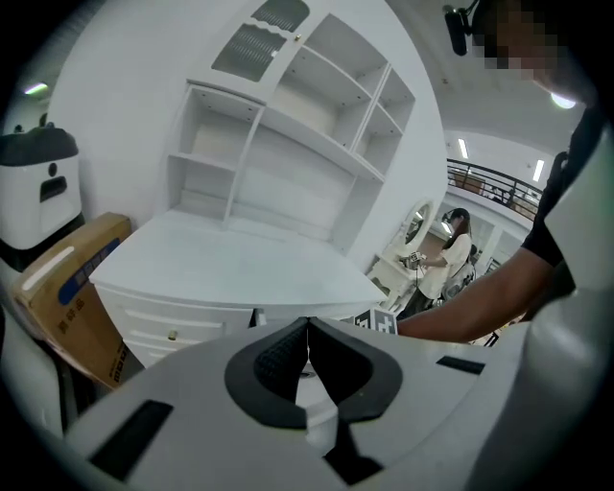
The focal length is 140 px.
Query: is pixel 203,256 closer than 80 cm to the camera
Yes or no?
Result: yes
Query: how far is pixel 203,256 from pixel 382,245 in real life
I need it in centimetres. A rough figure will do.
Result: Estimated: 133 cm.
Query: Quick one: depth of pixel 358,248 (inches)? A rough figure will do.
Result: Looks like 43 in.
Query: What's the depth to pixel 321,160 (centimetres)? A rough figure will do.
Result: Close to 74 cm.
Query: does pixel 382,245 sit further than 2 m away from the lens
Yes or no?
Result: no
